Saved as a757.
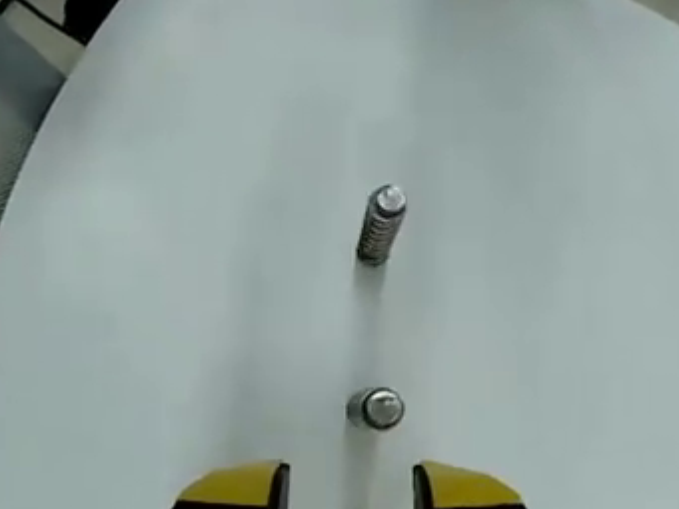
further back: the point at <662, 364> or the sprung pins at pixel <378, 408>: the point at <662, 364>
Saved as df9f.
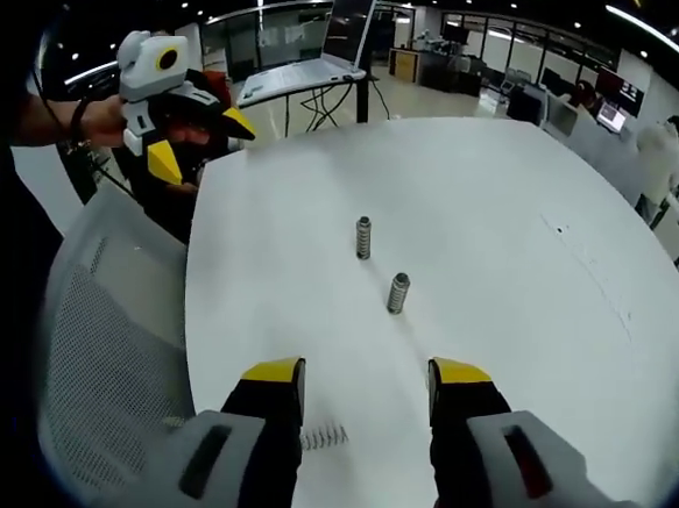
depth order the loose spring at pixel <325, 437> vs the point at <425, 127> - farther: the point at <425, 127>
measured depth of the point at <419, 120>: 58.4 centimetres
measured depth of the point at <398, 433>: 16.8 centimetres
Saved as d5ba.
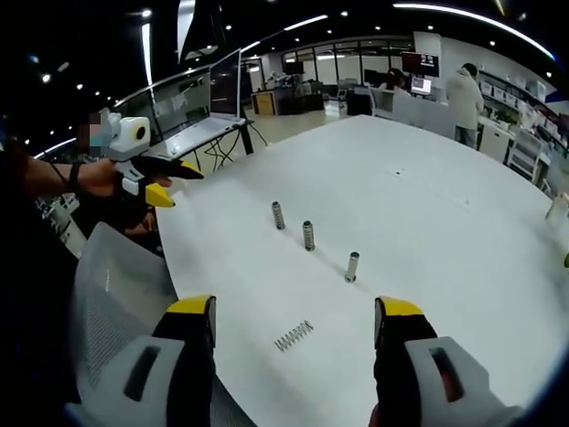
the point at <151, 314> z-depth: 24.3 centimetres
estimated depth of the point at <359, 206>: 38.6 centimetres
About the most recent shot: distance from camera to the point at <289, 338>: 21.2 centimetres
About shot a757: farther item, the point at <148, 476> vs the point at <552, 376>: the point at <552, 376>
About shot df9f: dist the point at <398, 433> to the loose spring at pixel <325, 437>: 6.3 centimetres
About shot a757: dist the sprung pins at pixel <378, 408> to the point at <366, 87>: 20.2 centimetres
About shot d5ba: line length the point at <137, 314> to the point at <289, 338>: 25.2 centimetres
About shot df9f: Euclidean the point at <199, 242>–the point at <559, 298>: 52.2 centimetres
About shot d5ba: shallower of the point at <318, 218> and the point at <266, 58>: the point at <318, 218>
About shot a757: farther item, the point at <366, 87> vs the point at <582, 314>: the point at <366, 87>
